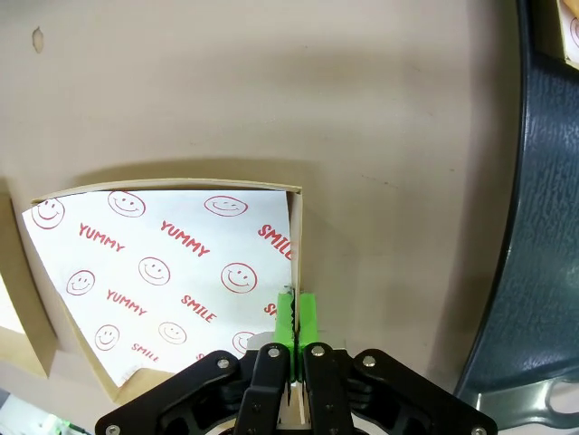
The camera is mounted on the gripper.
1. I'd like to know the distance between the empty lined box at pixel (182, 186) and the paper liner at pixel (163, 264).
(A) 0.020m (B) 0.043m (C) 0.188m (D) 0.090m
B
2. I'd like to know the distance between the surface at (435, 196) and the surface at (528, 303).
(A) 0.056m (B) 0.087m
B
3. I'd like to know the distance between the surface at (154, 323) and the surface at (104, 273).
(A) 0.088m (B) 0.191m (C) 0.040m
C
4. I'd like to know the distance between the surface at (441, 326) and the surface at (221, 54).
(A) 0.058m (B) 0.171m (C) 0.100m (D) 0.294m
B
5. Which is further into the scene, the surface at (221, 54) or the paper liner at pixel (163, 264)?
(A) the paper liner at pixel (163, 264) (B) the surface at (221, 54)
A
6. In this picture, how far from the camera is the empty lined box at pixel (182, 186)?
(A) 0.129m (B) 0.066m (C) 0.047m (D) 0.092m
A
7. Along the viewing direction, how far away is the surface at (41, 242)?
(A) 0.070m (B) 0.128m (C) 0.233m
B
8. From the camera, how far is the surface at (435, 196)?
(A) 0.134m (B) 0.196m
A
